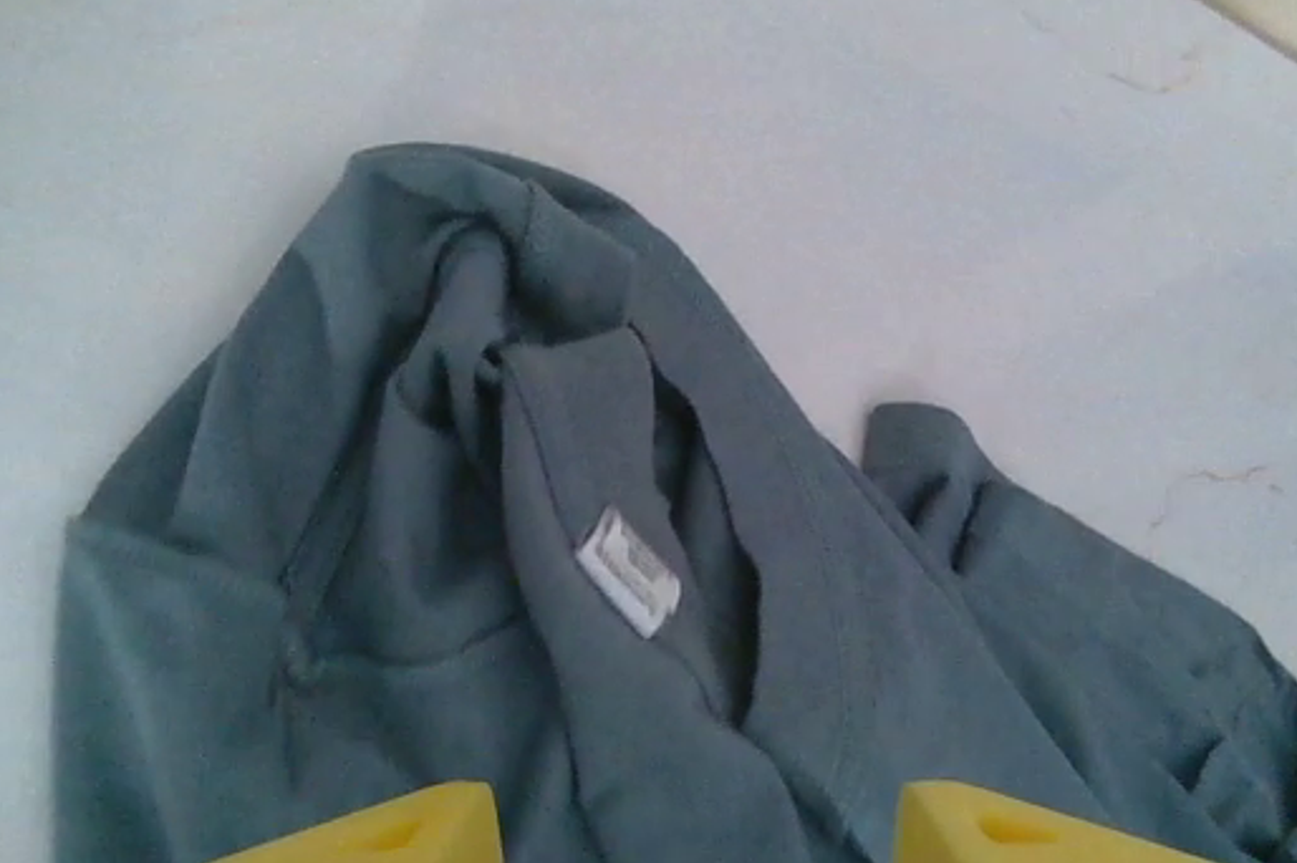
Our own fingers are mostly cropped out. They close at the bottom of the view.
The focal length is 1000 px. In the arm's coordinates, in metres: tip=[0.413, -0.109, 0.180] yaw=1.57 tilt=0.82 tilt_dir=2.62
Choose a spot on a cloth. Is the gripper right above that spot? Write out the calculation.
Cloth: pixel (331, 601)
Where the gripper would land: (395, 764)
Error right in the picture ≈ -0.015 m
Error up in the picture ≈ 0.034 m
Picture right, in the arm's axes = (cos(yaw), sin(yaw)) = (cos(1.57), sin(1.57)) = (0.001, 1.000)
Picture up, in the arm's axes = (-sin(yaw), cos(yaw)) = (-1.000, 0.001)
Move = error right × picture right + error up × picture up = -0.015 × (0.001, 1.000) + 0.034 × (-1.000, 0.001) = (-0.034, -0.015) m
Goal = tip + move = (0.413, -0.109) + (-0.034, -0.015) = (0.379, -0.124) m
Distance to move = √((-0.034)² + (-0.015)²) = 0.037 m
Lined up (within 0.02 m)? 0.037 ≥ 0.02, so no
